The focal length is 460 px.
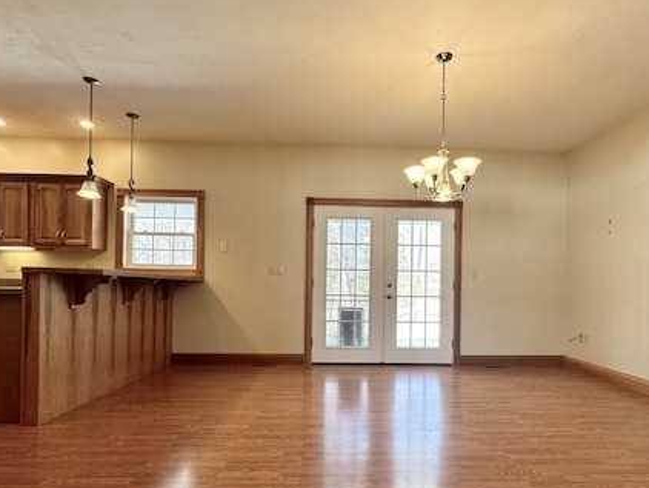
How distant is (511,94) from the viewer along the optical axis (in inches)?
165

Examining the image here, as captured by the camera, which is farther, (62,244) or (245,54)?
(62,244)

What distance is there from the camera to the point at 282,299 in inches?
226

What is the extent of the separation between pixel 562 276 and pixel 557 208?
34.3 inches

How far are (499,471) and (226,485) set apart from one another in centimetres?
134

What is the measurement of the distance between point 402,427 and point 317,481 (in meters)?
1.04

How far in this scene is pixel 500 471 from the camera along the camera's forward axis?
7.18ft

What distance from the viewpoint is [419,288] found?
5773 millimetres

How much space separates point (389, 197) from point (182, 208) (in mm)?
2605

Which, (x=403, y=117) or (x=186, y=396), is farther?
(x=403, y=117)

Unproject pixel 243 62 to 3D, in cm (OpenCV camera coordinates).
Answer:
(-62, -140, 380)

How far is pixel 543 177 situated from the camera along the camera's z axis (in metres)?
5.86

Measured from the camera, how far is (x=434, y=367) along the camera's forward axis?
18.1 feet

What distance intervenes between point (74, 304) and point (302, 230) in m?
2.89

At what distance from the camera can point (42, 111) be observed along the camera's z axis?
16.8 feet

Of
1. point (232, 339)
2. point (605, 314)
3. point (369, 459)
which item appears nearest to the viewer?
point (369, 459)

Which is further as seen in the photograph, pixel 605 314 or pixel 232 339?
pixel 232 339

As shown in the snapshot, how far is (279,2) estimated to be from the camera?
9.77 ft

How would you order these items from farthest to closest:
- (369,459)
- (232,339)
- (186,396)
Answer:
(232,339) → (186,396) → (369,459)

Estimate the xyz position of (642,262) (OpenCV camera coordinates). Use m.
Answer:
(3.02, 0.18, 4.21)

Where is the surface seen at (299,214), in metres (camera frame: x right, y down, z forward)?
(-0.30, -0.34, 5.84)

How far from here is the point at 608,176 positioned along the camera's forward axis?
4.90 metres

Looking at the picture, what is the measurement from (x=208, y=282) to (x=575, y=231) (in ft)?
15.0
